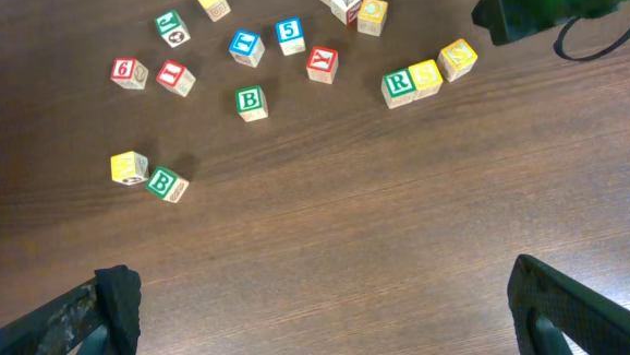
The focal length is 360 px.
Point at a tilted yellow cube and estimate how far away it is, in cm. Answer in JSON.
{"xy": [459, 59], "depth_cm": 39.4}
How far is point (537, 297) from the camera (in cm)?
8.2
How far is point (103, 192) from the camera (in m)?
0.445
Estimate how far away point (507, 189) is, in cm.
38.4
